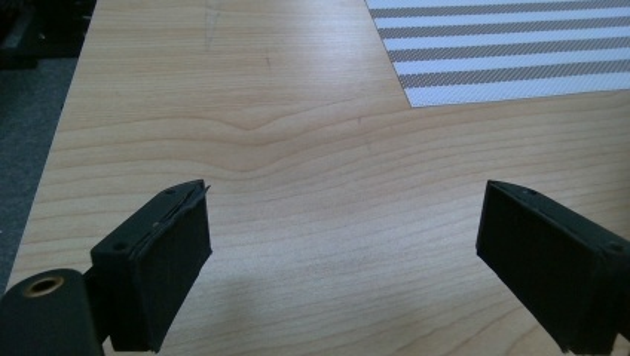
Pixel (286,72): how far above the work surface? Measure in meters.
0.000 m
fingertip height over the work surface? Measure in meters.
0.027 m
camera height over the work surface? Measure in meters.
0.127 m
